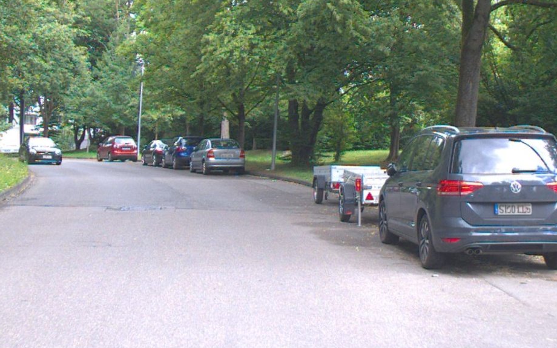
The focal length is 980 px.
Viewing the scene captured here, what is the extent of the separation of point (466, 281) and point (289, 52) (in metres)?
25.8

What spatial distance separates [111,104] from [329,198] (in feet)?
161

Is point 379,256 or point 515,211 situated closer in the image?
point 515,211

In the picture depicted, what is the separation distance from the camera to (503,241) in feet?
35.5

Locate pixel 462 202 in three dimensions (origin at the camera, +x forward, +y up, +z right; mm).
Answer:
(10862, -300, 2049)

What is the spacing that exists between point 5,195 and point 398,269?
13134 millimetres

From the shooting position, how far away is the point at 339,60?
36436mm

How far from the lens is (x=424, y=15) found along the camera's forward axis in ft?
139

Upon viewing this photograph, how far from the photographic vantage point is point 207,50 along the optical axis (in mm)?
36470

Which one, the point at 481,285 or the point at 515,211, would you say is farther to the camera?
the point at 515,211

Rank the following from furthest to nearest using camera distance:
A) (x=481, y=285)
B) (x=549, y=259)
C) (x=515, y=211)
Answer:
(x=549, y=259) → (x=515, y=211) → (x=481, y=285)

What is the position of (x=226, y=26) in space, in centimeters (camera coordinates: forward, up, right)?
(3596, 519, -189)

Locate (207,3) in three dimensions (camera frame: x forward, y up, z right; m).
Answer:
(43.53, 7.27, -3.14)

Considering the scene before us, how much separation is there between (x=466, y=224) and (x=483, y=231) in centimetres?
20

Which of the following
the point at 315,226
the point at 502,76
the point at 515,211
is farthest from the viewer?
the point at 502,76

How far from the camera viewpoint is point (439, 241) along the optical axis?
11.2 meters

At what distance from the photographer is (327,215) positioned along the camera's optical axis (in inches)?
746

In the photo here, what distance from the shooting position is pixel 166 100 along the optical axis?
183 feet

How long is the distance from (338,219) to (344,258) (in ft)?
19.0

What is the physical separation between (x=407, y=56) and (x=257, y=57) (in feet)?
19.1

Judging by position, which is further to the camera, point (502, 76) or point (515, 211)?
point (502, 76)

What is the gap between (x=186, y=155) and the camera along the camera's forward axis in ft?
150

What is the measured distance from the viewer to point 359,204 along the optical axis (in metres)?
17.0
